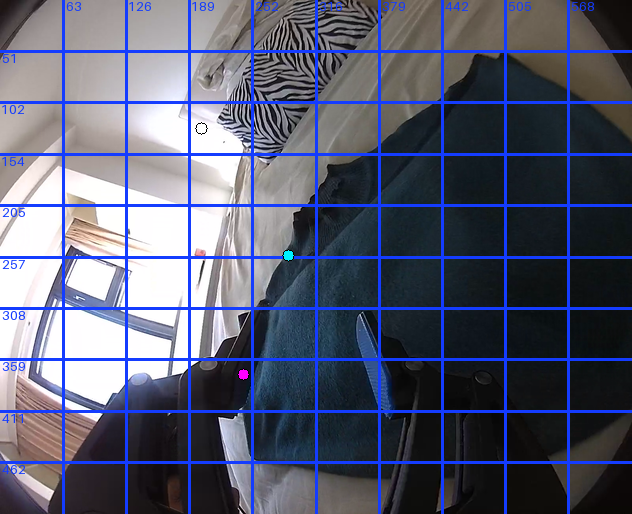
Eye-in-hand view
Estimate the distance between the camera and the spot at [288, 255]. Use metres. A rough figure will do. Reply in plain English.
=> Measured from the camera, the spot at [288, 255] is 0.37 meters away.
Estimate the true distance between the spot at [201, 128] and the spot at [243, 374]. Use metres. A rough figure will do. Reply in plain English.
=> The segment joining the spot at [201, 128] and the spot at [243, 374] has a length of 2.03 meters.
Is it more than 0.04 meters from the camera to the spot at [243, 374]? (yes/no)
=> yes
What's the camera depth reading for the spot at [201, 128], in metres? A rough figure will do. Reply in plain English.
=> The estimated depth of the spot at [201, 128] from the camera is 1.60 meters.
